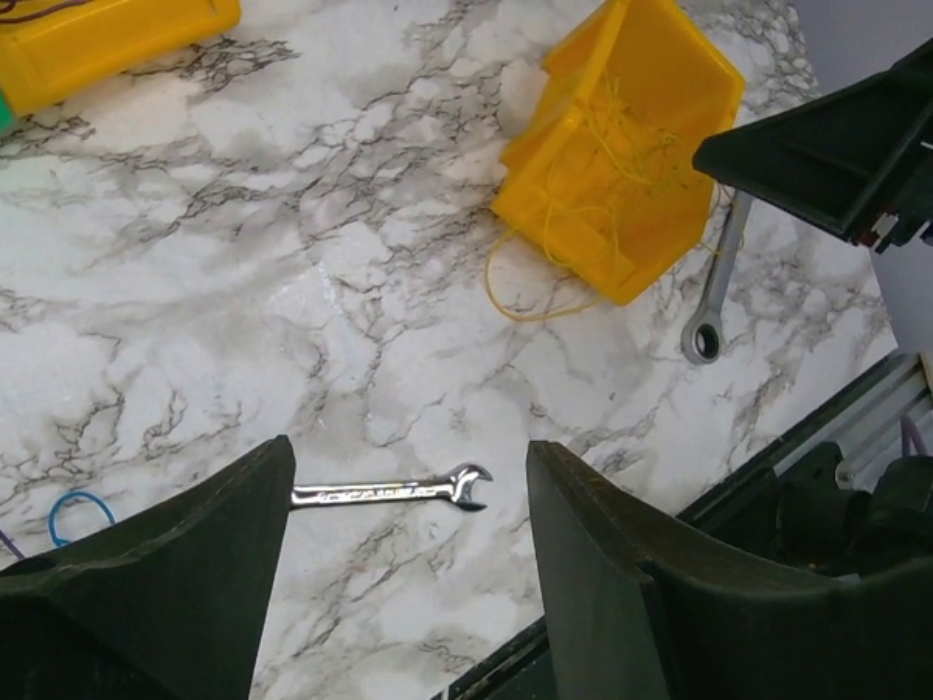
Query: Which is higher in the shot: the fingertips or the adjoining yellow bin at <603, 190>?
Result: The adjoining yellow bin at <603, 190> is higher in the shot.
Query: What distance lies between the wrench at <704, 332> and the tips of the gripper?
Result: roughly 41.3 cm
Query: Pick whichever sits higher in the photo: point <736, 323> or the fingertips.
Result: Point <736, 323> is higher in the photo.
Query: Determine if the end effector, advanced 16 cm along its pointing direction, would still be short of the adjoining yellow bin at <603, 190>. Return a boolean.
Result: True
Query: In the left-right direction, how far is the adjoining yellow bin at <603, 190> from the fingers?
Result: 12.5 cm right, more or less.
